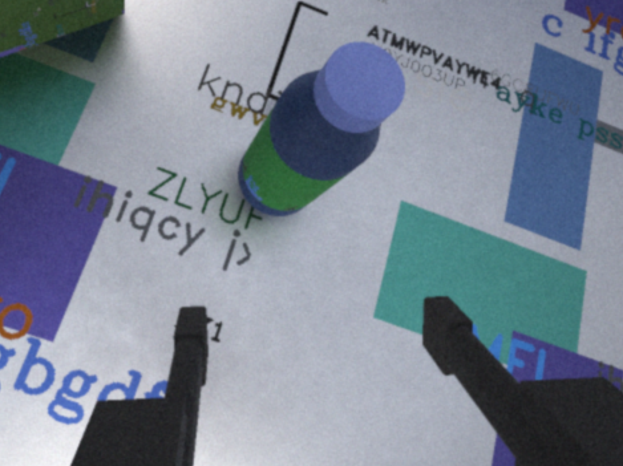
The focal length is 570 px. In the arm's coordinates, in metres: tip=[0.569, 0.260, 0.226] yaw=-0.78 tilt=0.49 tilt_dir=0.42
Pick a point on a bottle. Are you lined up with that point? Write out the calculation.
Bottle: pixel (320, 129)
Going straight down, the gripper lands at: (237, 332)
Gap right in the image ≈ 0.015 m
Gap up in the image ≈ 0.072 m
Image right, in the arm's axes = (cos(yaw), sin(yaw)) = (cos(-0.78), sin(-0.78)) = (0.711, -0.703)
Image up, in the arm's axes = (-sin(yaw), cos(yaw)) = (0.703, 0.711)
Move = gap right × image right + gap up × image up = 0.015 × (0.711, -0.703) + 0.072 × (0.703, 0.711) = (0.061, 0.041) m
Goal = tip + move = (0.569, 0.260) + (0.061, 0.041) = (0.630, 0.301) m
Length of the move = √(0.061² + 0.041²) = 0.073 m
Lined up (within 0.02 m)? 0.073 ≥ 0.02, so no
